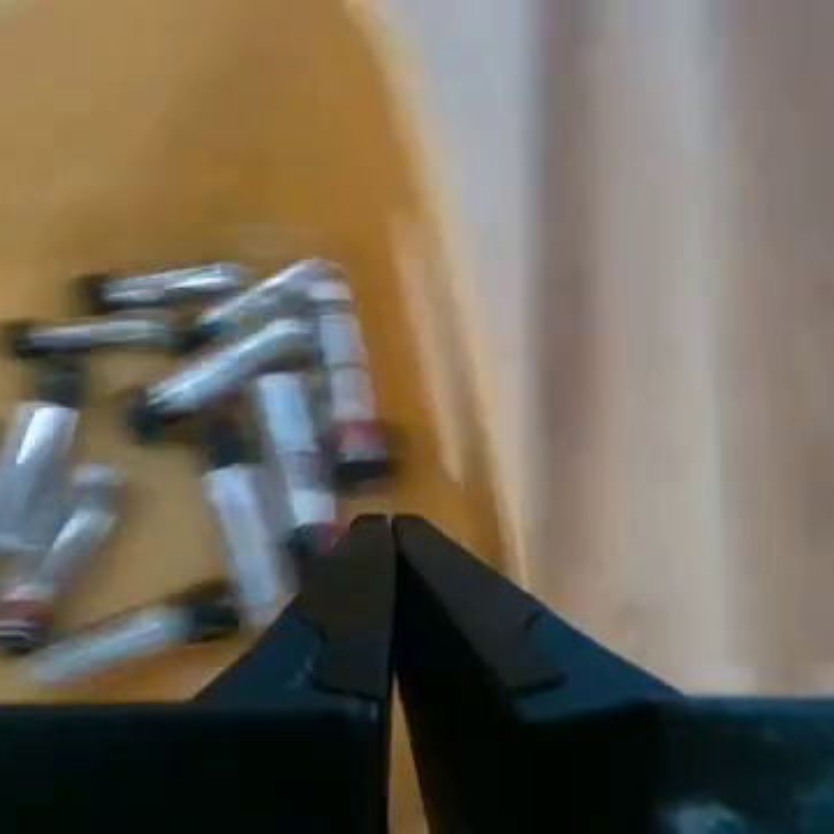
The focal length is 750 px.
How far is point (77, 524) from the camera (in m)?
0.185
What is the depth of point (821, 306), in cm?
17.4
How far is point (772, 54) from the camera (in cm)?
19.0
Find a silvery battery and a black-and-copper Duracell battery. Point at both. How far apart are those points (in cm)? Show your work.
Silvery battery: pixel (186, 286), depth ~ 19.3 cm
Black-and-copper Duracell battery: pixel (191, 617), depth ~ 17.3 cm
Gap across the image ~ 8.0 cm
Depth gap = 19.3 - 17.3 = 2.0 cm
Distance = sqrt(gap across the image**2 + depth gap**2) = sqrt(8.0**2 + 2.0**2) = 8.2 cm
